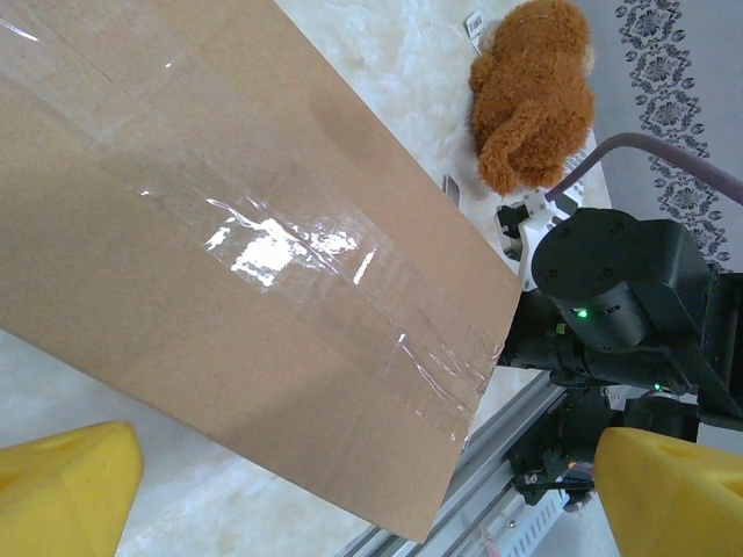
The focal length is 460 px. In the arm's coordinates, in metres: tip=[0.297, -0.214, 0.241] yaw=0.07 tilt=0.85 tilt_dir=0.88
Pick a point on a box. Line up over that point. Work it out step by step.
Box: at (228, 246)
Spot straight below the gripper: (245, 411)
Offset right in the picture ≈ -0.008 m
Offset up in the picture ≈ 0.051 m
Picture right, in the arm's axes = (cos(yaw), sin(yaw)) = (cos(0.07), sin(0.07)) = (0.998, 0.070)
Picture up, in the arm's axes = (-sin(yaw), cos(yaw)) = (-0.070, 0.998)
Move = offset right × picture right + offset up × picture up = -0.008 × (0.998, 0.070) + 0.051 × (-0.070, 0.998) = (-0.012, 0.050) m
Goal = tip + move = (0.297, -0.214) + (-0.012, 0.050) = (0.285, -0.164) m
Length of the move = √((-0.012)² + 0.050²) = 0.051 m
Lined up before the move (within 0.02 m)? 0.051 ≥ 0.02, so no
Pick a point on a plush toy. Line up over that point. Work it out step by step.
Plush toy: at (532, 110)
Spot straight below the gripper: (245, 411)
Offset right in the picture ≈ 0.294 m
Offset up in the picture ≈ 0.226 m
Picture right, in the arm's axes = (cos(yaw), sin(yaw)) = (cos(0.07), sin(0.07)) = (0.998, 0.070)
Picture up, in the arm's axes = (-sin(yaw), cos(yaw)) = (-0.070, 0.998)
Move = offset right × picture right + offset up × picture up = 0.294 × (0.998, 0.070) + 0.226 × (-0.070, 0.998) = (0.278, 0.246) m
Goal = tip + move = (0.297, -0.214) + (0.278, 0.246) = (0.575, 0.032) m
Length of the move = √(0.278² + 0.246²) = 0.371 m
Lined up before the move (within 0.02 m)? 0.371 ≥ 0.02, so no
